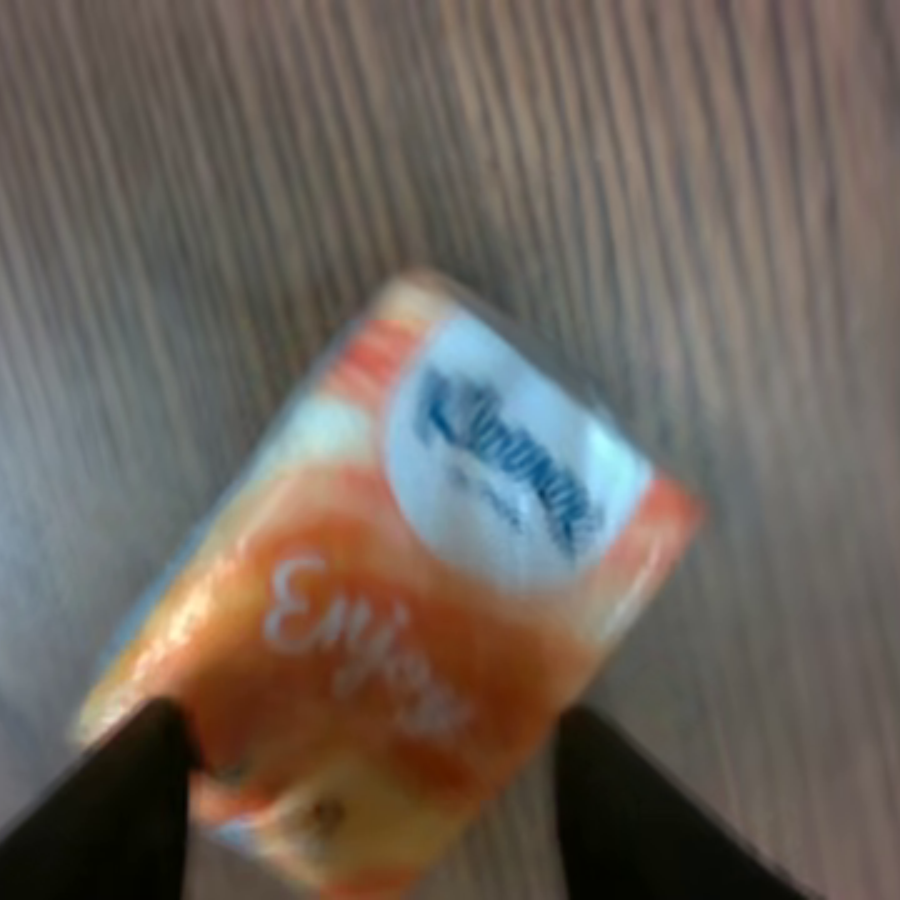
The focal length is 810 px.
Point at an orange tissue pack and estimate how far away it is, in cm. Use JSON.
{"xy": [401, 588], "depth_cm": 9.5}
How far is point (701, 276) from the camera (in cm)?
12.7
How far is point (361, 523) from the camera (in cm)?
9.4
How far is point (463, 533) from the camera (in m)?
0.094
